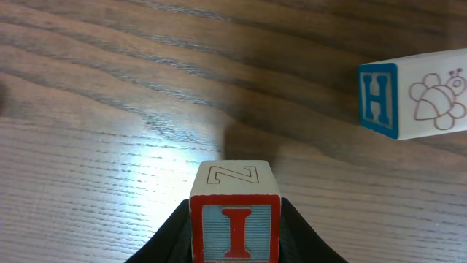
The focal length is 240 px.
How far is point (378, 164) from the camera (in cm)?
12.4
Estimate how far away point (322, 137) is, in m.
0.122
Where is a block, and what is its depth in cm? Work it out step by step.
Pixel: (234, 196)
Edge pixels: (190, 211), (279, 211)
Size in pixels = 279 − 190 = 89 px
Physical size ≈ 2.9 cm
Distance = focal length × physical size / size in pixels = 240 × 2.9 / 89 = 7.8 cm
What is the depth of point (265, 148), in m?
0.124
